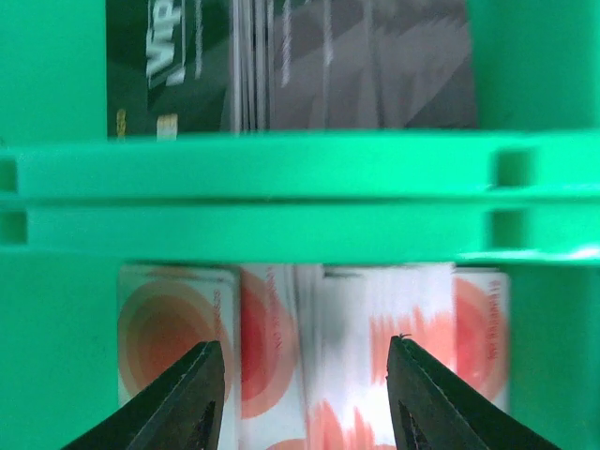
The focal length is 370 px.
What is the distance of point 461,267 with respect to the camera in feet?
0.416

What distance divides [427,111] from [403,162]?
0.072m

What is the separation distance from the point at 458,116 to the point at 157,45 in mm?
105

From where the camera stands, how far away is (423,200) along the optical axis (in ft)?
0.205

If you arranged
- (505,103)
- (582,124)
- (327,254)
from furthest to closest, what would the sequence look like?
(505,103) → (582,124) → (327,254)

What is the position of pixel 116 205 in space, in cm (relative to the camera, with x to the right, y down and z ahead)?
(-3.5, -0.4, 6.9)

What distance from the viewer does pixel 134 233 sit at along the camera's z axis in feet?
0.225

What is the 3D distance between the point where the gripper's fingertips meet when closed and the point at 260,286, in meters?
0.036

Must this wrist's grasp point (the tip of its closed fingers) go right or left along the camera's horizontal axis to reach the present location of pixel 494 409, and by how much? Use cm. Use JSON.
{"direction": "right", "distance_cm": 3.1}

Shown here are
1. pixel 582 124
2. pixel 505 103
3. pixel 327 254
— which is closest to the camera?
pixel 327 254

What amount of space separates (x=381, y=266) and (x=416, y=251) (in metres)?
0.059

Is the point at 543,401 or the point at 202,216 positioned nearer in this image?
the point at 202,216

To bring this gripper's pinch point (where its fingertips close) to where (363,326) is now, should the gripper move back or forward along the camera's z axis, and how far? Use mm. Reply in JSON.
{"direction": "forward", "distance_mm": 26}

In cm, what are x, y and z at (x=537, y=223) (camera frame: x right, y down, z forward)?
(3.9, -0.1, 6.1)

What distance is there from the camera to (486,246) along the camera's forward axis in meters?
0.062

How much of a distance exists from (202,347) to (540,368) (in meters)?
0.104

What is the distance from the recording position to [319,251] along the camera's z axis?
6.5 cm

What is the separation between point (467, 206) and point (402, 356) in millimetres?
38

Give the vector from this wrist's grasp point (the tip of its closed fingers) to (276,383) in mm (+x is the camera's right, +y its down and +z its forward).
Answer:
(-10, 18, 28)

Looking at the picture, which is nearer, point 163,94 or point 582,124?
point 582,124

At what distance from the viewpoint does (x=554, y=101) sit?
98 millimetres

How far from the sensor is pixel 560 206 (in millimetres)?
60

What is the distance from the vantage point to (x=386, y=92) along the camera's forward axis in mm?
122

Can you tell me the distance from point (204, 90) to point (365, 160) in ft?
0.274

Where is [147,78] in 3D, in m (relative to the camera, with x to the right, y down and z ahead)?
(-0.054, -0.052, 0.126)

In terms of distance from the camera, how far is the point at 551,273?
110 mm

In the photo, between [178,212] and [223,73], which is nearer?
[178,212]
